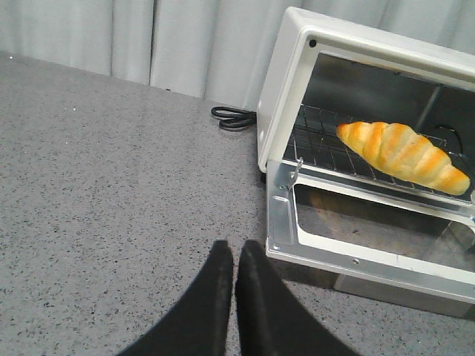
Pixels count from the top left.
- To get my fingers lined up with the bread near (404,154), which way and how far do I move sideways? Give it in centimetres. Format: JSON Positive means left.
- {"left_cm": -18.7}
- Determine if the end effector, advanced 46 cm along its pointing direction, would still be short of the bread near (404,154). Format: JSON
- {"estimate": false}
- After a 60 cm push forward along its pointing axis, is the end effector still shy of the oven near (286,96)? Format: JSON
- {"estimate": false}
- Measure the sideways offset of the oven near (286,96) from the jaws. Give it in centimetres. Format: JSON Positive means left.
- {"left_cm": -5.9}
